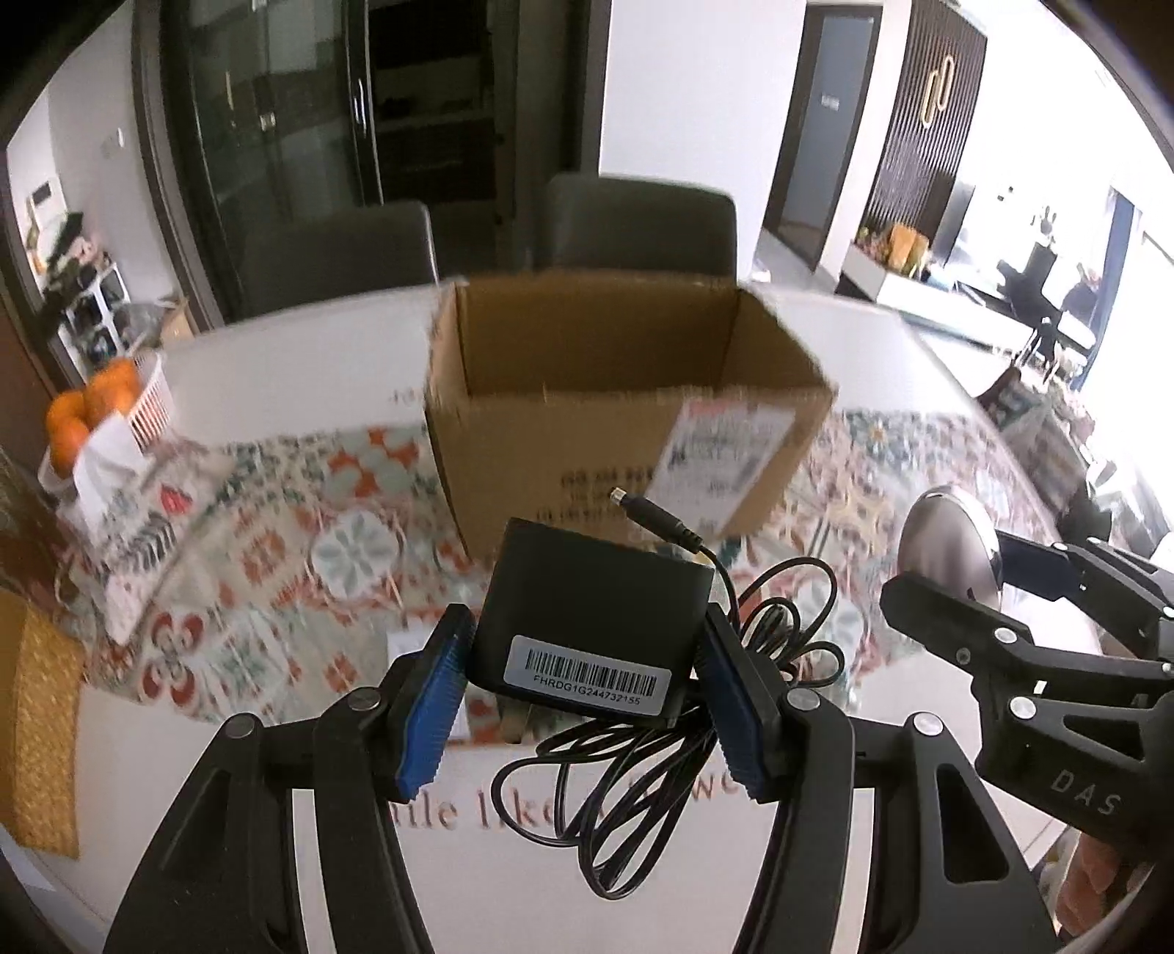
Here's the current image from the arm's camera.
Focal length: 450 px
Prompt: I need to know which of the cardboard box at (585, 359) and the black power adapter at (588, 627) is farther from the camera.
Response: The cardboard box

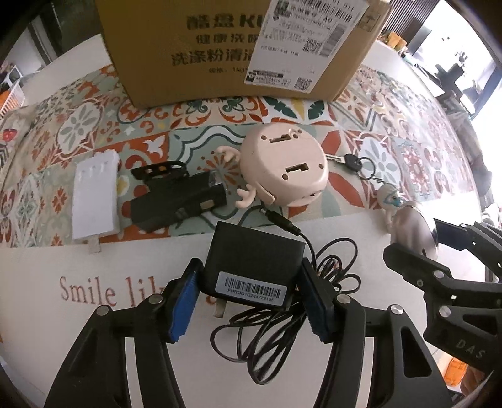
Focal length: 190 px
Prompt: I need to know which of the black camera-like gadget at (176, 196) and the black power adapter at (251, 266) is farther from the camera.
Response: The black camera-like gadget

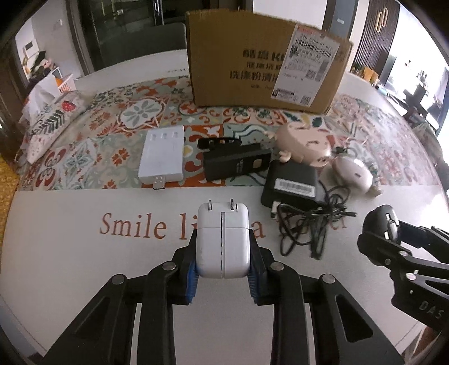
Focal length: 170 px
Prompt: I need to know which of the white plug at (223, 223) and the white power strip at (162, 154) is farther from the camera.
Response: The white power strip

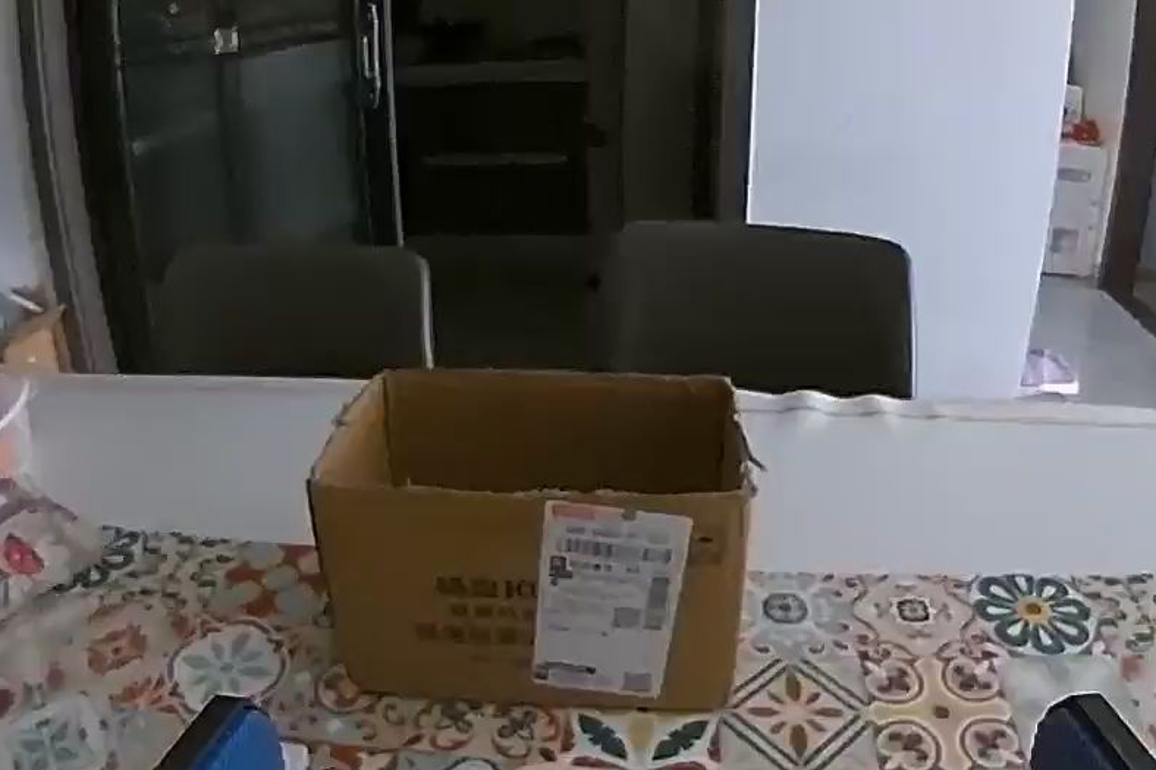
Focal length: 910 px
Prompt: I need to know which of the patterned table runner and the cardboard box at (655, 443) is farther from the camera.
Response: The cardboard box

